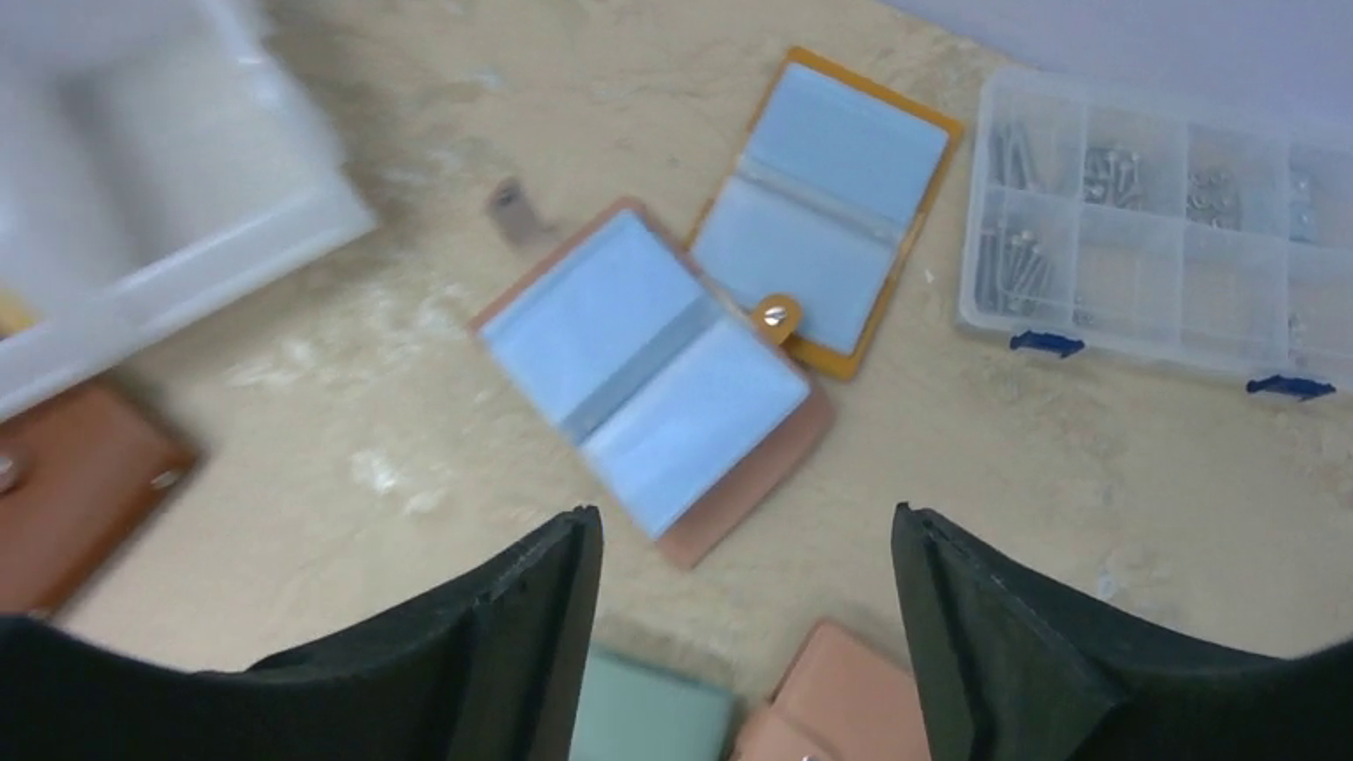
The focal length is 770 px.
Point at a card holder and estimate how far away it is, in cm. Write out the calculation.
Pixel: (814, 213)
Opposite edges: (733, 172), (905, 253)
Size in pixels = sqrt((905 - 733)**2 + (253 - 172)**2) = 190 px
True size ~ 9.7 cm
Depth = focal length * true size / size in pixels = 770 * 9.7 / 190 = 39.3 cm
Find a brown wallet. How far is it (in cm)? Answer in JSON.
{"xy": [95, 463], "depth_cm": 32.7}
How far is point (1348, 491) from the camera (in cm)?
37.9
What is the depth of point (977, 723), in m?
0.096
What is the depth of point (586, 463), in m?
0.360
